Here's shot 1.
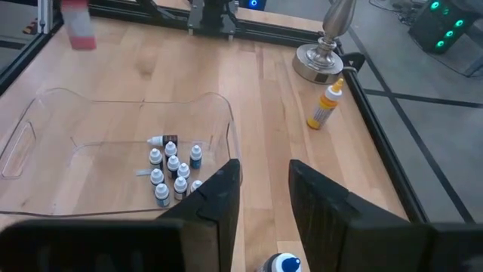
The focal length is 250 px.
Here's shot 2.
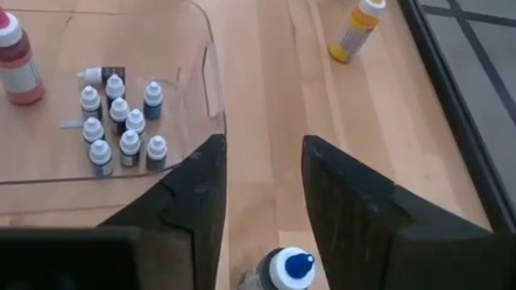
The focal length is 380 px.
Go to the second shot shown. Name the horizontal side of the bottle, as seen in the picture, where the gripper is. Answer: right
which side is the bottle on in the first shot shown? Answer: right
